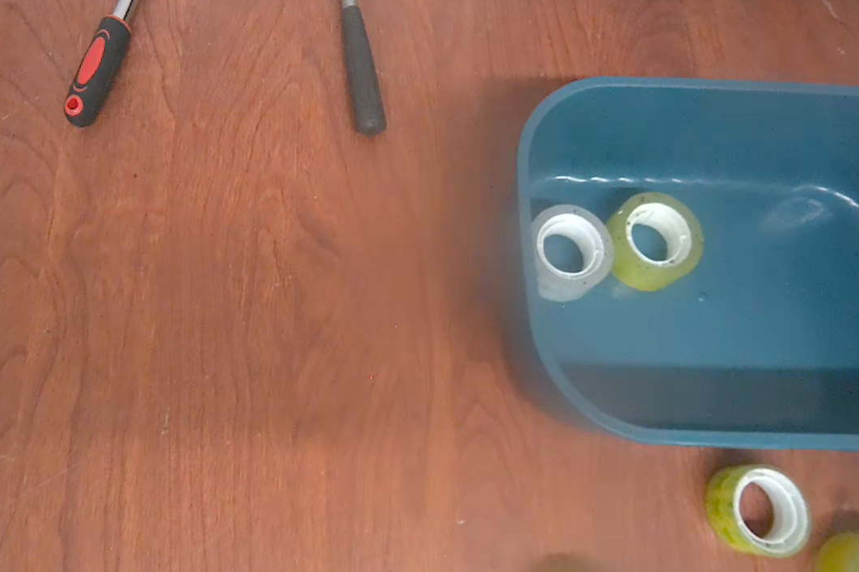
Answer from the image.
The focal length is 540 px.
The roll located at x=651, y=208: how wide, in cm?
Maybe 4.7 cm.
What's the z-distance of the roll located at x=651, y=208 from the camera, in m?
The depth is 0.298 m.
